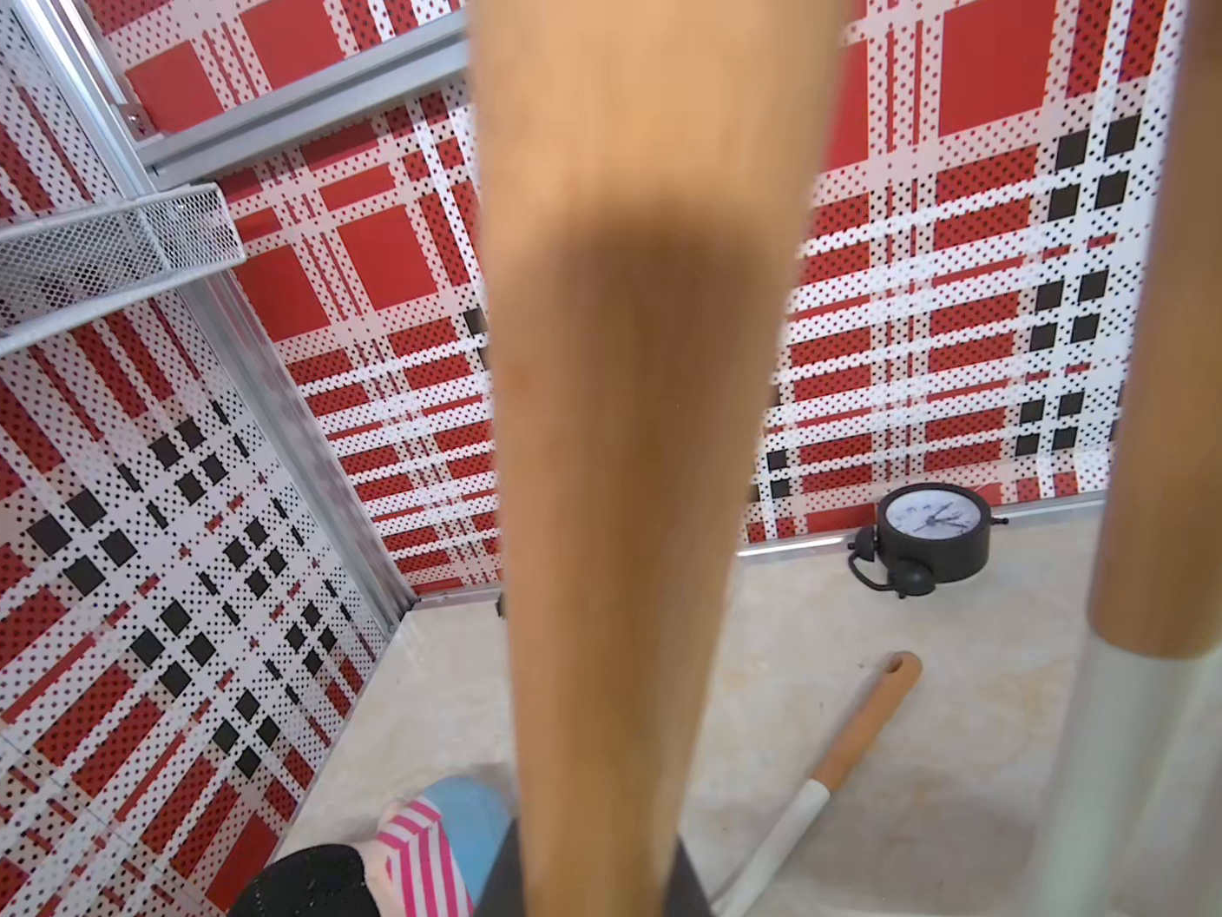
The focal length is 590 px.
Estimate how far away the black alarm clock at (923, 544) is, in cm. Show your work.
Physical size ≈ 11.3 cm
Edges: (889, 591), (966, 488)
Apparent size = √((966 - 889)² + (591 - 488)²) = 129 px
Distance from the camera = focal length · physical size / apparent size = 590 · 11.3 / 129 = 51.7 cm
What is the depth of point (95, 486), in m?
0.431
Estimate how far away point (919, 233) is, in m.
0.463
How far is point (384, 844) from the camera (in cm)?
36.4
